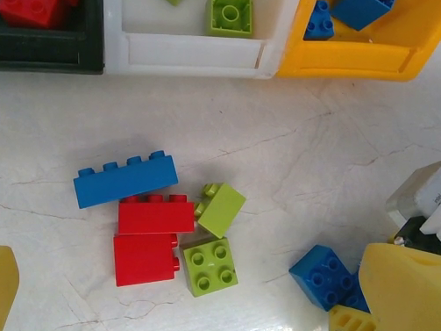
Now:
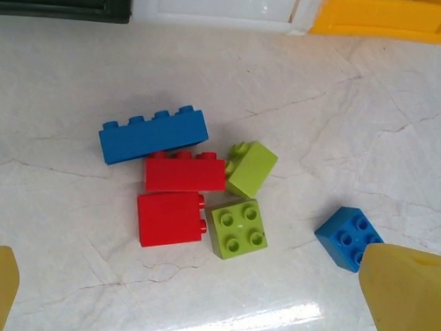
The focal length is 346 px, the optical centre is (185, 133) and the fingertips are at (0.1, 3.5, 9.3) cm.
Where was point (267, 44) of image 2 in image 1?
[239, 85]
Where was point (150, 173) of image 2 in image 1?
[123, 217]
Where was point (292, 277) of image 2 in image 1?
[266, 310]
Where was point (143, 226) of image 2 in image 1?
[118, 267]
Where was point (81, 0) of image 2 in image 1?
[56, 56]
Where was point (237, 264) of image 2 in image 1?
[210, 300]
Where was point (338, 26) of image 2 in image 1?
[303, 70]
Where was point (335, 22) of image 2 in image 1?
[299, 66]
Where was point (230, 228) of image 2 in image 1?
[201, 266]
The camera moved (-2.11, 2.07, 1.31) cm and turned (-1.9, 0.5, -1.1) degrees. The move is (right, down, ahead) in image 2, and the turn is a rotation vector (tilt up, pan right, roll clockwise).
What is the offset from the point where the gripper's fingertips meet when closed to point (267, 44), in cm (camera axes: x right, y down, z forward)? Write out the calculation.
Match in image 1: (239, 85)
Lens distortion: small
With the camera's turn undone = (239, 85) rotated by (1.9, -0.5, 1.1) degrees = (237, 74)
Shift in x = 237 − 267 = -30 px
Pixels from centre = 237 − 185 = 52 px
Depth = (focal length × move right − pixels from centre × move ahead) ÷ shift = (346 × (-2.11) − 52 × 1.31) ÷ (-30) = (-730.06 − 68.12) ÷ (-30) = -798.18 ÷ (-30) = 26.6 cm
Right of the camera = (x − centre x) × depth ÷ focal length = (267 − 185) × 26.6 ÷ 346 = 6.3 cm
Down from the camera = (y − centre y) × depth ÷ focal length = (44 − 133) × 26.6 ÷ 346 = -6.8 cm
Offset = (right, down, depth) − fingertips = (6.3, -6.8, 26.6) − (0.1, 3.5, 9.3) = (6.2, -10.3, 17.3) cm
Between the fingers? no
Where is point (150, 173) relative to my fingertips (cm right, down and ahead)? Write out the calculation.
Match in image 1: (123, 217)
Lens distortion: small
With the camera's turn undone = (123, 217) rotated by (1.9, -0.5, 1.1) degrees = (119, 204)
Shift in x = 119 − 150 = -31 px
Pixels from centre = 119 − 185 = -66 px
Depth = (focal length × move right − pixels from centre × move ahead) ÷ shift = (346 × (-2.11) − (-66) × 1.31) ÷ (-31) = (-730.06 − (-86.46)) ÷ (-31) = -643.6 ÷ (-31) = 20.8 cm
Right of the camera = (x − centre x) × depth ÷ focal length = (150 − 185) × 20.8 ÷ 346 = -2.1 cm
Down from the camera = (y − centre y) × depth ÷ focal length = (173 − 133) × 20.8 ÷ 346 = 2.4 cm
Offset = (right, down, depth) − fingertips = (-2.1, 2.4, 20.8) − (0.1, 3.5, 9.3) = (-2.2, -1.1, 11.5) cm
Between the fingers? no
